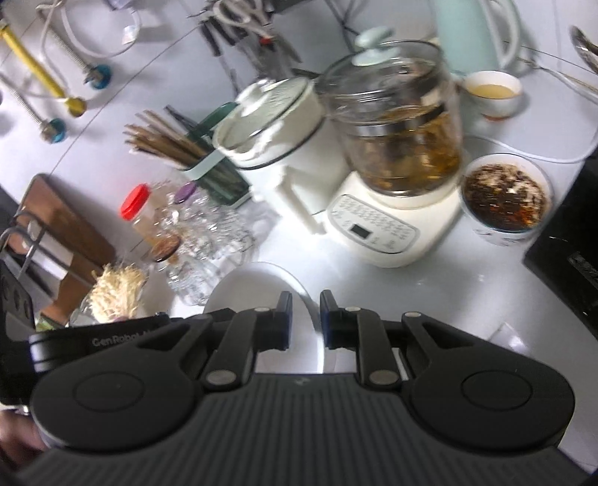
### Distance of the spot at pixel (259, 137) relative to the spot at pixel (448, 198)? Answer in mm. Leave out the unit.
253

### Distance of the spot at pixel (188, 252) relative to the spot at pixel (219, 260)? Answer in mm. Leave out the unit.
58

### Distance of the spot at pixel (213, 277) relative to the spot at pixel (419, 221)? Answer in mm. Leave out the unit.
321

### How far is the spot at pixel (419, 221) from me, looking through this camera? Answer in mm. Leave out the unit.
319

### i need the depth for the spot at pixel (219, 260)
Answer in mm. Leave out the unit.
435

### how much behind the spot at pixel (259, 137) is the spot at pixel (188, 252)
Answer in mm. Leave out the unit.
53

### What's the distance from my viewpoint to the spot at pixel (448, 198)? Answer in mm. Leave out the unit.
315

### How far off is the spot at pixel (358, 231) from whoever took this picture? Answer in mm. Leave out the unit.
356

